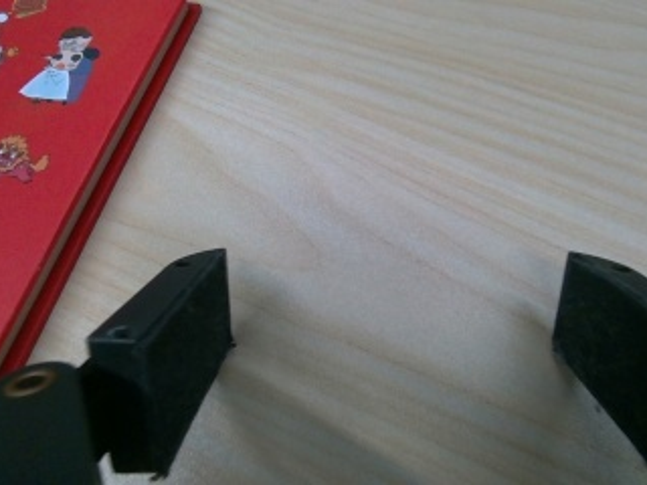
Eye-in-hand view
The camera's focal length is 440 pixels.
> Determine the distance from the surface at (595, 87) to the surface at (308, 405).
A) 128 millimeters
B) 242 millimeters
A) 128 millimeters
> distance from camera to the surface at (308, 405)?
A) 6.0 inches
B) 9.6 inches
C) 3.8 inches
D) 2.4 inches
C) 3.8 inches
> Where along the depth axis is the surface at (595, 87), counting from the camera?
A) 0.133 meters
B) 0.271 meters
A) 0.133 meters
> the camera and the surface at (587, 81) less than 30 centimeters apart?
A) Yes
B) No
A) Yes
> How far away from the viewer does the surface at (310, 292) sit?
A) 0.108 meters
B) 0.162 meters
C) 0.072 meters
A) 0.108 meters
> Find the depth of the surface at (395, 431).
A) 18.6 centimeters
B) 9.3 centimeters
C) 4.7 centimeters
B) 9.3 centimeters
